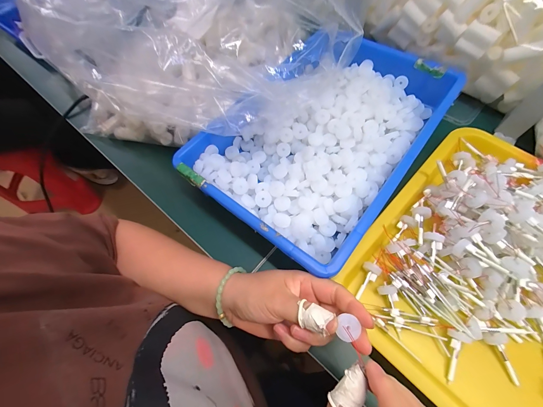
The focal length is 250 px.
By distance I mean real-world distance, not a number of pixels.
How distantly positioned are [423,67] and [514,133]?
16.9 cm

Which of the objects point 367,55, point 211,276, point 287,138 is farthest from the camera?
point 367,55

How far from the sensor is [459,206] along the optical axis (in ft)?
0.960

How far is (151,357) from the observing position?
0.732 ft

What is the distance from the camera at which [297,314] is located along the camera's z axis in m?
0.216

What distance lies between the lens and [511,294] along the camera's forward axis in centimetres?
26.2

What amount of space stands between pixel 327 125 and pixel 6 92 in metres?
1.026

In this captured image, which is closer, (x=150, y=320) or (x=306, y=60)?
(x=150, y=320)

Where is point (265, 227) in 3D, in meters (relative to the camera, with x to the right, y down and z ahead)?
(-0.006, 0.026, 0.268)

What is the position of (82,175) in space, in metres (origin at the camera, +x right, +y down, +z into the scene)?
(-0.836, -0.123, 1.092)

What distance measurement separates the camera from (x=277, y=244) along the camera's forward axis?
26.3 cm

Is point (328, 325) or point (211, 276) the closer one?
point (328, 325)

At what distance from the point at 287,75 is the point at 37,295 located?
362mm

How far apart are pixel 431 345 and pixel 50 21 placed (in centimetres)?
52.4

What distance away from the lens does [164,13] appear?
30.4 cm

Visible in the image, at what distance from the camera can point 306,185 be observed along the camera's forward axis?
323 millimetres

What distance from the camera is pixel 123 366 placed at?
19.6cm

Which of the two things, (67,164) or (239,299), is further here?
(67,164)

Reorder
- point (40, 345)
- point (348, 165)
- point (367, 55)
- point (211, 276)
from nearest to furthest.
point (40, 345) < point (211, 276) < point (348, 165) < point (367, 55)

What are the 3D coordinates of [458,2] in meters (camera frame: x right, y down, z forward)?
(0.254, -0.273, 0.334)

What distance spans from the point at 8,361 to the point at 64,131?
100.2 cm

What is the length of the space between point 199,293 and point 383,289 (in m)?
0.204

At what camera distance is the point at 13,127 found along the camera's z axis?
0.821m
